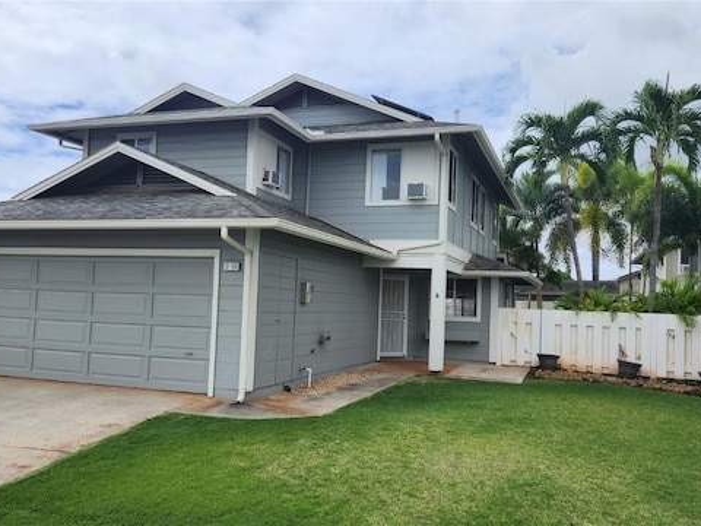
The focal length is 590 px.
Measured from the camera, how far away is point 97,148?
12782mm

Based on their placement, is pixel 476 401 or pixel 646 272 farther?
pixel 646 272

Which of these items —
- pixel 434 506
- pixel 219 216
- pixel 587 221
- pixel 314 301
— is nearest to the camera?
pixel 434 506

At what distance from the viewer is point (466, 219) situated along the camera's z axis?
14.5 meters

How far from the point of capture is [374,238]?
12.4 metres

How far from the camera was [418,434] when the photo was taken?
6501 millimetres

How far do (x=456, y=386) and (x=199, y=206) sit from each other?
5277mm

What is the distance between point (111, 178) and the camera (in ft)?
36.2

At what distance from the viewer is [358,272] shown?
40.6 ft

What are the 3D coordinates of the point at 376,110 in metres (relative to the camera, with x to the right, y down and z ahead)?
(0.59, -3.50, 13.52)

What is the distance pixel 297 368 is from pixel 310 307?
3.57ft

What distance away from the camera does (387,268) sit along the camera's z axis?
1308 centimetres

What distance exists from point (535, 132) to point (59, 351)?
39.4 ft

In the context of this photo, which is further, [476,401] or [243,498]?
[476,401]

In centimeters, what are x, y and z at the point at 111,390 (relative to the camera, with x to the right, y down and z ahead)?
(-349, 187, 866)

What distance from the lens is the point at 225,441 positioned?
19.8 ft

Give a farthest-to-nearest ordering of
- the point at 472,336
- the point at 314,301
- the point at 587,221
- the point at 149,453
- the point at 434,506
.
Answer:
1. the point at 587,221
2. the point at 472,336
3. the point at 314,301
4. the point at 149,453
5. the point at 434,506

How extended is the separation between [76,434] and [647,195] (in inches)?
730

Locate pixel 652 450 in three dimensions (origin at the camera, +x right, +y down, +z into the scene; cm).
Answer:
(315, 196, 613)

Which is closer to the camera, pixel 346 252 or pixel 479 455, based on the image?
pixel 479 455

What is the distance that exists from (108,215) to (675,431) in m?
8.16

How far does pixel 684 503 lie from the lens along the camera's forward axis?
4537 millimetres

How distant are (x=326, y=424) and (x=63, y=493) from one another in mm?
3003
